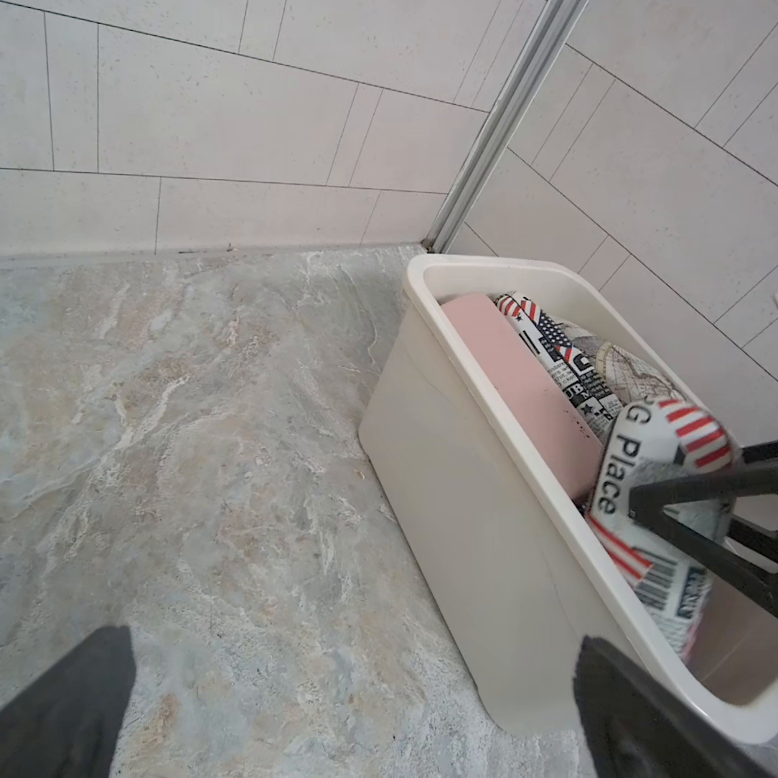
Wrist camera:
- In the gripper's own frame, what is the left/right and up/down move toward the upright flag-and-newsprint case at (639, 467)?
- right by 15.0 cm and down by 7.3 cm
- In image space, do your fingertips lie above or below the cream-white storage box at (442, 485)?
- below
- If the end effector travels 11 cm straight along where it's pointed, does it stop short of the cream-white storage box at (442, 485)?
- yes
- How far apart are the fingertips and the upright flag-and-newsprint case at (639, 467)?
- approximately 22.1 cm
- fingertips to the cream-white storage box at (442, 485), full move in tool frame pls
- right by 6.1 cm, down by 14.6 cm and forward by 22.0 cm
